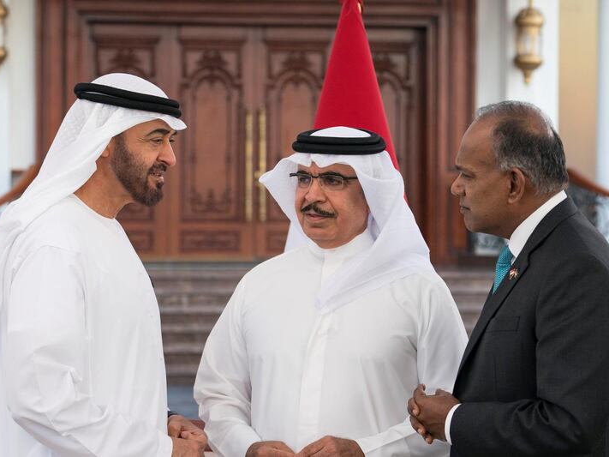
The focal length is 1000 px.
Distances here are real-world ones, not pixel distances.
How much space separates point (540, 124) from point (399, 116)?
7.51 meters

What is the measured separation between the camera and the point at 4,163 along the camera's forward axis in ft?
30.2

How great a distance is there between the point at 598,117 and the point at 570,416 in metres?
7.76

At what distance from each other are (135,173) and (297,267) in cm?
73

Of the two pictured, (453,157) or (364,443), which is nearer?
(364,443)

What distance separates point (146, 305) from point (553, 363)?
105 centimetres

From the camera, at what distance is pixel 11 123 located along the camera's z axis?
30.4ft

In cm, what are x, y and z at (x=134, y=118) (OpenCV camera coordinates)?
(-44, -28, 259)

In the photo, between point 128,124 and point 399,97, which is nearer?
point 128,124

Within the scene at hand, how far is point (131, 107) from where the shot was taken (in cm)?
258

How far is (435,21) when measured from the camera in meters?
9.57

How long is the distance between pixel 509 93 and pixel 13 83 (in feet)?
15.1

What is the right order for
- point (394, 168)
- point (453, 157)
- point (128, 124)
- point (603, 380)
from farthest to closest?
point (453, 157)
point (394, 168)
point (128, 124)
point (603, 380)

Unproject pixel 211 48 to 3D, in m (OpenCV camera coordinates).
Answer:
(-0.90, -1.72, 9.60)

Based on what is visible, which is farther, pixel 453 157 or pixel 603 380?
pixel 453 157

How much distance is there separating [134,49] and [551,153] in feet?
25.3

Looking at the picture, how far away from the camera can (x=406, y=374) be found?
290cm

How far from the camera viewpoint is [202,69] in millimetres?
9599

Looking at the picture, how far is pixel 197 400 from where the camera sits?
10.1 ft

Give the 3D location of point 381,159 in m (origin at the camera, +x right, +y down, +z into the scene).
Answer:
(0.24, -0.21, 3.08)

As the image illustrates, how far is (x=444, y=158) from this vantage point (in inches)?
373

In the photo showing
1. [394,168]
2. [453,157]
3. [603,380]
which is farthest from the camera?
[453,157]

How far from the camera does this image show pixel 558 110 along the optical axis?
34.7 feet
